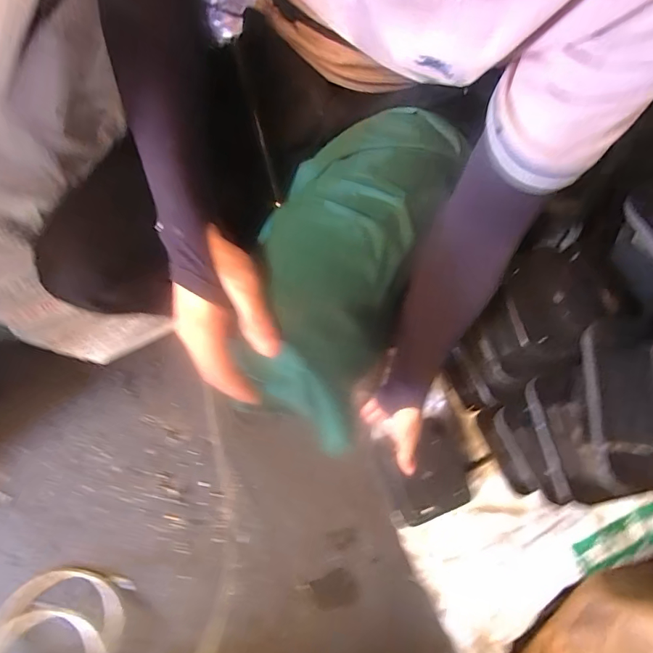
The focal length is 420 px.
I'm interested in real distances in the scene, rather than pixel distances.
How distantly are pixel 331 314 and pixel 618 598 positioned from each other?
0.652 m

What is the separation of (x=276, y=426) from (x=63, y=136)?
20.65 inches

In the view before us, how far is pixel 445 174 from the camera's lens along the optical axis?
443mm

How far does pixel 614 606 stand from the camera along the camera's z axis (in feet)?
2.049

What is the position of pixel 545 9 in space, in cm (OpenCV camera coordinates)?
(11.4, -16.5, 21.9)

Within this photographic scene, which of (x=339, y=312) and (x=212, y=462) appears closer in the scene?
(x=339, y=312)

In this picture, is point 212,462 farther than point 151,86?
Yes

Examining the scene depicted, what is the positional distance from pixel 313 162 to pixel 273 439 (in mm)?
480

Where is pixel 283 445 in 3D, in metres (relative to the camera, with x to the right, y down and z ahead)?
(-0.076, 0.211, 0.747)

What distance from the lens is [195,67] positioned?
388 mm

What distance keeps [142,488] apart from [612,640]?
2.569 ft

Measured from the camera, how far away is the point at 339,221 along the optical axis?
1.267 ft

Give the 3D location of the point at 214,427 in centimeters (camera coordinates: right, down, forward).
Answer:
(-20.2, 18.3, 76.1)

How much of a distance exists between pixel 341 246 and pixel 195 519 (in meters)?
0.595

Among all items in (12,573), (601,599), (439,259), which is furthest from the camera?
(12,573)

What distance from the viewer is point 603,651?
1.955 feet

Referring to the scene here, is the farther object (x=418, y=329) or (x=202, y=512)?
(x=202, y=512)

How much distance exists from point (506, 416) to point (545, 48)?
0.488 metres

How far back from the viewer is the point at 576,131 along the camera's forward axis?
0.875 ft

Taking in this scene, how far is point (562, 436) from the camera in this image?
46.8 centimetres

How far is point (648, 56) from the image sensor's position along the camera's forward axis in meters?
0.219

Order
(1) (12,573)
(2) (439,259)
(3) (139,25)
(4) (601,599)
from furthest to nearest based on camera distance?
1. (1) (12,573)
2. (4) (601,599)
3. (2) (439,259)
4. (3) (139,25)

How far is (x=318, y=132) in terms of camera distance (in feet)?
1.533
